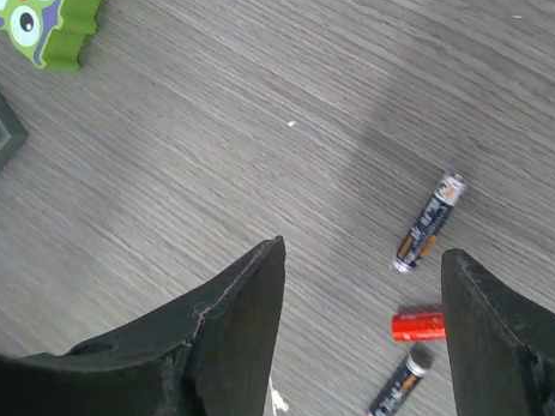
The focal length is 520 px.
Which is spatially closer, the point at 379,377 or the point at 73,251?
the point at 379,377

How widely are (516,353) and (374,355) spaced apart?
0.150 m

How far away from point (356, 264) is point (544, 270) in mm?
73

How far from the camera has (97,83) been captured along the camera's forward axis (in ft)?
0.847

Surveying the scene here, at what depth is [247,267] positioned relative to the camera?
12.3 cm

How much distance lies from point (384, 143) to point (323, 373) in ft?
0.345

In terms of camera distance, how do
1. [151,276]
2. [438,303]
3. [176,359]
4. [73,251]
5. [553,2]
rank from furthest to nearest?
[73,251], [151,276], [438,303], [553,2], [176,359]

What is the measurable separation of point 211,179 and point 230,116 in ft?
0.097

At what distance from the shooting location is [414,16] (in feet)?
0.591

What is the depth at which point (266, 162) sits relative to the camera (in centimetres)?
22.2

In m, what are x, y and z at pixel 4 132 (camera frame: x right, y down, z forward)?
(-0.132, -0.038, 0.281)

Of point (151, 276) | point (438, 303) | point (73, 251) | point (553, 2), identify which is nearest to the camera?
point (553, 2)

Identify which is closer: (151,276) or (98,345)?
(98,345)

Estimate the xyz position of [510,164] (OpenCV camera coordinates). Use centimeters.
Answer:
(8.3, -1.5, 17.3)

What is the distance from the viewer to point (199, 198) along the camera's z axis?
24.3 centimetres

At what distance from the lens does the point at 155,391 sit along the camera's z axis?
0.211 feet

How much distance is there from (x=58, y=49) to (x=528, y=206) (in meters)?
0.212

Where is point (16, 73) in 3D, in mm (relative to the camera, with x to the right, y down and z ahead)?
(-127, -67, 282)

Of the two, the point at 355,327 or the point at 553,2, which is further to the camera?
the point at 355,327

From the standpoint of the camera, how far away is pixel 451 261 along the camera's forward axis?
0.409 ft

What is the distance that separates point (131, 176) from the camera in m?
0.259

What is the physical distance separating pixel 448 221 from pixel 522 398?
0.128 metres

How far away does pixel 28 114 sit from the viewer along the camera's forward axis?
284 mm
